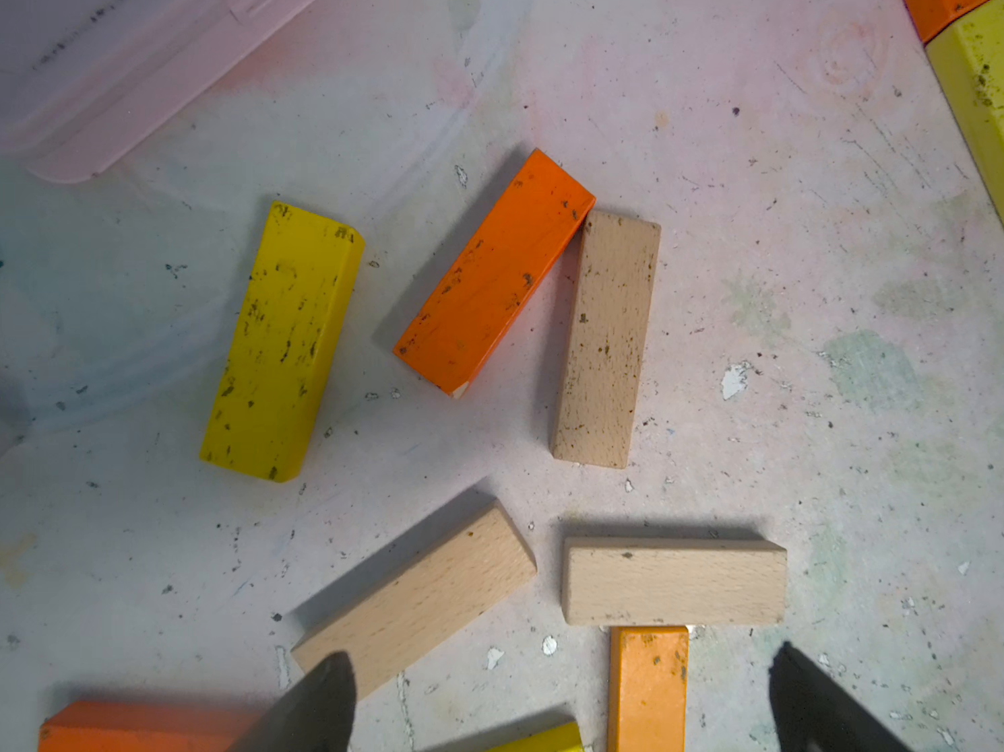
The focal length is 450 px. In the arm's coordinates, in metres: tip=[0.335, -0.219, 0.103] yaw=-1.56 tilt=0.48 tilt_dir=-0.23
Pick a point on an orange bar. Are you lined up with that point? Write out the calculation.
Orange bar: pixel (102, 738)
Going straight down, the gripper lands at: (535, 532)
Gap right in the image ≈ -0.153 m
Gap up in the image ≈ -0.058 m
Image right, in the arm's axes = (cos(yaw), sin(yaw)) = (cos(-1.56), sin(-1.56)) = (0.011, -1.000)
Image up, in the arm's axes = (-sin(yaw), cos(yaw)) = (1.000, 0.011)
Move = gap right · image right + gap up · image up = -0.153 · (0.011, -1.000) + (-0.058) · (1.000, 0.011) = (-0.060, 0.152) m
New position = tip + move = (0.335, -0.219) + (-0.060, 0.152) = (0.275, -0.067) m
Distance to move = √((-0.060)² + 0.152²) = 0.163 m
Lined up (within 0.02 m)? 0.163 ≥ 0.02, so no
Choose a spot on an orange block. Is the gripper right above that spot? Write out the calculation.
Orange block: pixel (465, 317)
Going straight down, the gripper lands at: (535, 532)
Gap right in the image ≈ -0.026 m
Gap up in the image ≈ 0.078 m
Image right, in the arm's axes = (cos(yaw), sin(yaw)) = (cos(-1.56), sin(-1.56)) = (0.011, -1.000)
Image up, in the arm's axes = (-sin(yaw), cos(yaw)) = (1.000, 0.011)
Move = gap right · image right + gap up · image up = -0.026 · (0.011, -1.000) + 0.078 · (1.000, 0.011) = (0.078, 0.027) m
New position = tip + move = (0.335, -0.219) + (0.078, 0.027) = (0.413, -0.192) m
Distance to move = √(0.078² + 0.027²) = 0.083 m
Lined up (within 0.02 m)? 0.083 ≥ 0.02, so no
